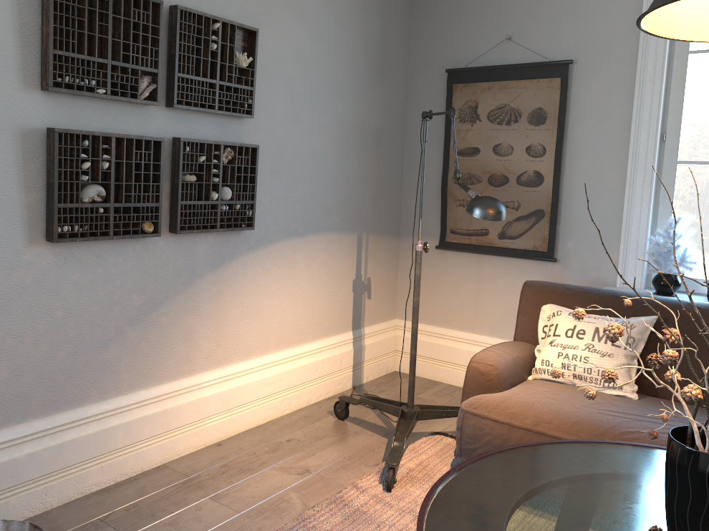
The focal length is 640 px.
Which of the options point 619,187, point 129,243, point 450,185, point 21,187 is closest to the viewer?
point 21,187

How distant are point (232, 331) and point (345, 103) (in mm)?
1481

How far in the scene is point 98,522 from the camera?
2365 millimetres

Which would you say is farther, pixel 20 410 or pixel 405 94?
pixel 405 94

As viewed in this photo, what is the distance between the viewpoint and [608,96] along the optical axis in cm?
345

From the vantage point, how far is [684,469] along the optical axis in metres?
1.39

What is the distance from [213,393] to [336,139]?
5.16 ft

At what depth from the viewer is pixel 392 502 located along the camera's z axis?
256cm

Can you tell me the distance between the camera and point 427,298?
13.9ft

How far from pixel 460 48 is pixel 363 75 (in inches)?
26.1

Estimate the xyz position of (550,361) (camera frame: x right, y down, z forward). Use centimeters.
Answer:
(89, 44, 288)

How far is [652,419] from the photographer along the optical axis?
7.93ft

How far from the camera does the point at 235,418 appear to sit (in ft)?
10.5

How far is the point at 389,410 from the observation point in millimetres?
3154

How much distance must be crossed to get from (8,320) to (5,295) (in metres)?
0.09

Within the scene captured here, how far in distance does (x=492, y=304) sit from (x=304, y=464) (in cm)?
166

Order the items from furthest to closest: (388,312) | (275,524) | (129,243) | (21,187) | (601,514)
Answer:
(388,312), (129,243), (275,524), (21,187), (601,514)

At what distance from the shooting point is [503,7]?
3756 mm

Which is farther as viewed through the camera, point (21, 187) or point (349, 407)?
point (349, 407)

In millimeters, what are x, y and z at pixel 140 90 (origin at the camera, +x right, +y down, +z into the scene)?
(-863, -707, 2556)

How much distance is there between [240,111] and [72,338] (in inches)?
49.5

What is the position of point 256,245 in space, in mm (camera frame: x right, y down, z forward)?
(-498, -104, 3233)
